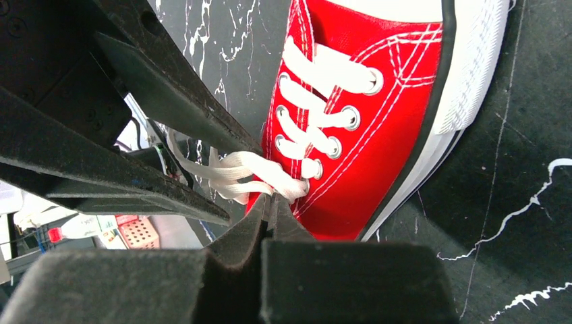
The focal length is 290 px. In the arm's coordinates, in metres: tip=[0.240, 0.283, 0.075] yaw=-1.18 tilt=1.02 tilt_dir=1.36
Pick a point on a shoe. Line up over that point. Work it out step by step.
Shoe: pixel (378, 148)
Spot straight below the gripper: (350, 172)
Error right in the picture ≈ 0.046 m
Error up in the picture ≈ 0.035 m
Picture right, in the arm's axes = (cos(yaw), sin(yaw)) = (cos(-1.18), sin(-1.18)) = (0.381, -0.925)
Picture up, in the arm's axes = (-sin(yaw), cos(yaw)) = (0.925, 0.381)
Move = error right × picture right + error up × picture up = 0.046 × (0.381, -0.925) + 0.035 × (0.925, 0.381) = (0.050, -0.029) m
New position = tip + move = (0.240, 0.283) + (0.050, -0.029) = (0.290, 0.254) m
Length of the move = √(0.050² + (-0.029)²) = 0.058 m
Lined up before the move (within 0.02 m)? 0.058 ≥ 0.02, so no
